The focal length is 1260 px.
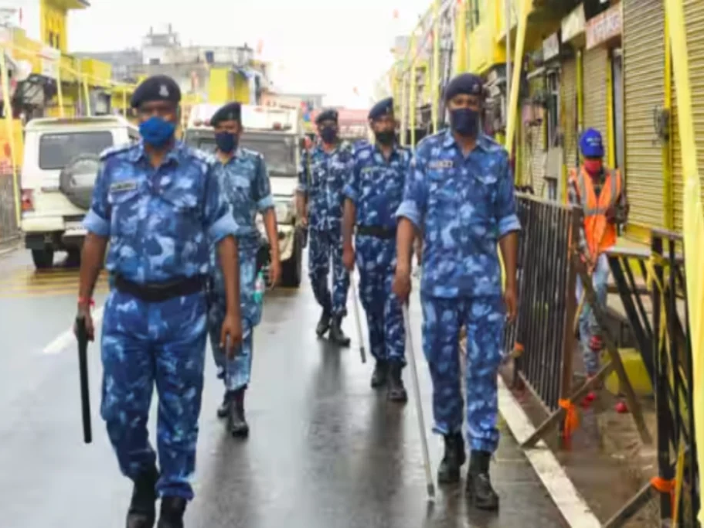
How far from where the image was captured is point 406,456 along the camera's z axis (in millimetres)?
7021

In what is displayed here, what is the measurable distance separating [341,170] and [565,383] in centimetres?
449

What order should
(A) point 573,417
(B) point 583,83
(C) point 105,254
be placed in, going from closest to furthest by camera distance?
(C) point 105,254 → (A) point 573,417 → (B) point 583,83

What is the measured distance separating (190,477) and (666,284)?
2.22m

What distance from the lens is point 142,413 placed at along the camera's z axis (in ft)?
17.9

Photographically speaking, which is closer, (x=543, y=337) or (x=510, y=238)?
(x=510, y=238)

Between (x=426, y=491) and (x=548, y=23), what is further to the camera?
(x=548, y=23)

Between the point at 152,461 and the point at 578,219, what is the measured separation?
2.79 meters

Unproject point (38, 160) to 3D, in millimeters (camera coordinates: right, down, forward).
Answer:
(-4758, -1570, 19069)

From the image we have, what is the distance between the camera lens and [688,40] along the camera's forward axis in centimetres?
1096

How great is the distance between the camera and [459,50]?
78.9 ft

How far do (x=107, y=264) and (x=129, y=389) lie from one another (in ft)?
1.80

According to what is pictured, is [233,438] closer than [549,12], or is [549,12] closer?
[233,438]

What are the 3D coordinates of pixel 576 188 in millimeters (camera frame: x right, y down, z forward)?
(1602, -541, 9008)

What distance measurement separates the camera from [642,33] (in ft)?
42.6

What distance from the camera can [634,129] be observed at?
1389 centimetres

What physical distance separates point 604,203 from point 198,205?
4222mm

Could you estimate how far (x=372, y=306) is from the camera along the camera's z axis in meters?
9.02

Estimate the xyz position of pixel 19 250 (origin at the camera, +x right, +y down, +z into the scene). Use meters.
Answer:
(-6.46, -0.27, 24.44)

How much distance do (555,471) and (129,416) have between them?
2.38 metres

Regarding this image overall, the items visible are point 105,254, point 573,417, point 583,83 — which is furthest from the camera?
point 583,83

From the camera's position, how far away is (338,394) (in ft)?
29.2

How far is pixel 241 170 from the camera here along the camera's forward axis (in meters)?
7.89
